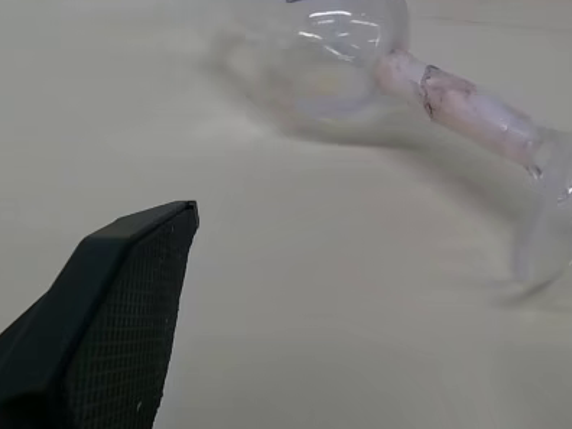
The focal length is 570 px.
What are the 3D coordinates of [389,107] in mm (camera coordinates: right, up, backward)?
(42, 43, -224)

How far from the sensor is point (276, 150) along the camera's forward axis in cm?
21.6

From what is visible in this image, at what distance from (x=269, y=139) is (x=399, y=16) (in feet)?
0.223

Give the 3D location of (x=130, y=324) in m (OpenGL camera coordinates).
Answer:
(-0.019, -0.014, -0.075)

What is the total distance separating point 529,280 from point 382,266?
44mm

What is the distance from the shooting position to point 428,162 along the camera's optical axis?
0.699 ft

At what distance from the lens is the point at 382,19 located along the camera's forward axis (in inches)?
7.73

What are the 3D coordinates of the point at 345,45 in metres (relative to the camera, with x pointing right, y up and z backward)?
(0.022, 0.062, -0.202)

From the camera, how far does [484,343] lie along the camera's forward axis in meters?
0.150

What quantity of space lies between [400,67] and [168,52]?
131 millimetres

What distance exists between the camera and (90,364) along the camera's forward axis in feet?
0.212

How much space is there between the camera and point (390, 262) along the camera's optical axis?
17.3cm

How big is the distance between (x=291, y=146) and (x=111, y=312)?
0.513 ft

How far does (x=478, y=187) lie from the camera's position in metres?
0.201

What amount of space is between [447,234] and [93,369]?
13.8 cm

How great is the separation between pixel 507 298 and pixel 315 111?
0.106 meters

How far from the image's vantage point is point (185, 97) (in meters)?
0.245

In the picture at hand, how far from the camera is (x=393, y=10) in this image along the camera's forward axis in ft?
0.654
